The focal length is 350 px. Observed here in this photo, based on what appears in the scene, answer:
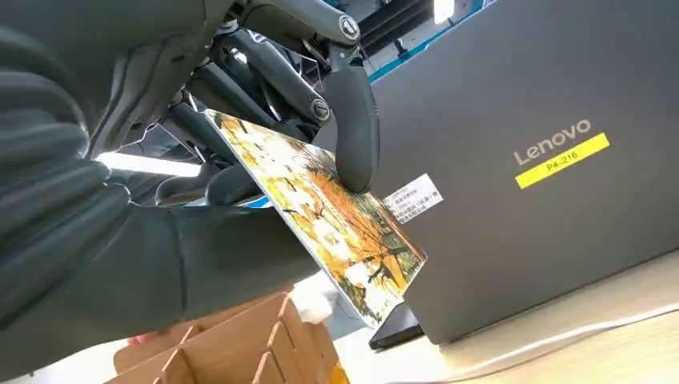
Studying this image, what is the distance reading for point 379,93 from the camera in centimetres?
31.2

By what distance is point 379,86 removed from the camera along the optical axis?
0.311m

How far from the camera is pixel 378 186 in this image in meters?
0.327
